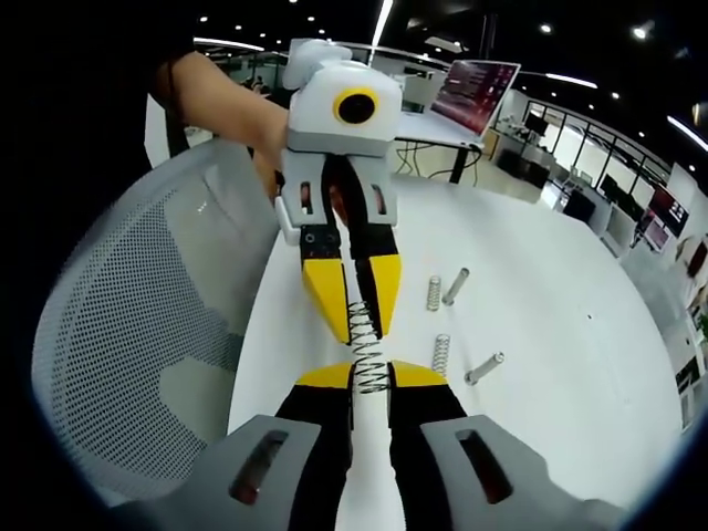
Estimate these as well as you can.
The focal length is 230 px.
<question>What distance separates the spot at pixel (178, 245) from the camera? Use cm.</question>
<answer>18.8</answer>
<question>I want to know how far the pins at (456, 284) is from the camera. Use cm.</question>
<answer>26.8</answer>
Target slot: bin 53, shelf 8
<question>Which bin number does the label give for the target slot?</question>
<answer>The label gives bin 53.</answer>
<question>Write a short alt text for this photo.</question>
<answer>Two grippers with yellow-tipped jaws meet over a white table in a bright office.</answer>
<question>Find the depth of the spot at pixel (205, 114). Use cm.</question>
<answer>18.2</answer>
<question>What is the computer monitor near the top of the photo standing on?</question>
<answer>A white desk</answer>
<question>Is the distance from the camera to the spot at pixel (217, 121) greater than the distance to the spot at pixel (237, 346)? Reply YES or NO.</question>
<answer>NO</answer>
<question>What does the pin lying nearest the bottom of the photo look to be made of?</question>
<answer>Shiny metal</answer>
